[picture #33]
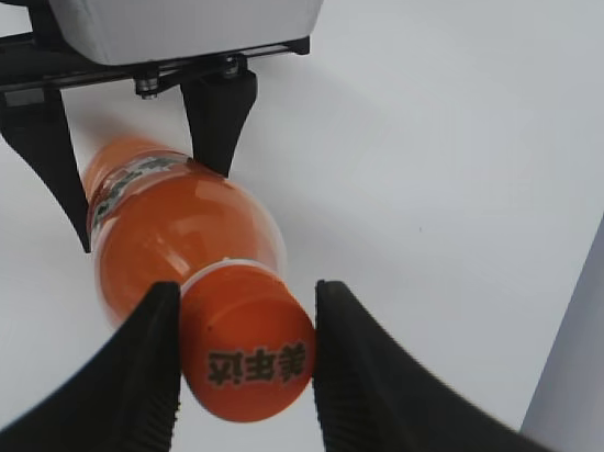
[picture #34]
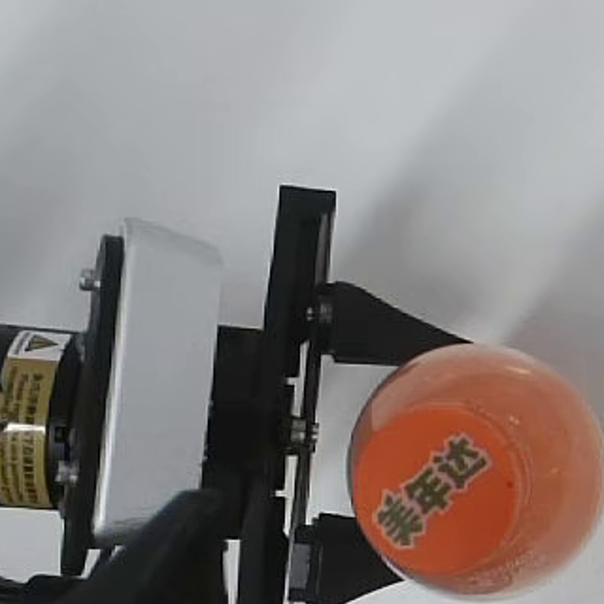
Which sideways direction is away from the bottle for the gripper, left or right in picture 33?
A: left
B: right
B

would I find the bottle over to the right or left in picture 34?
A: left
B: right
B

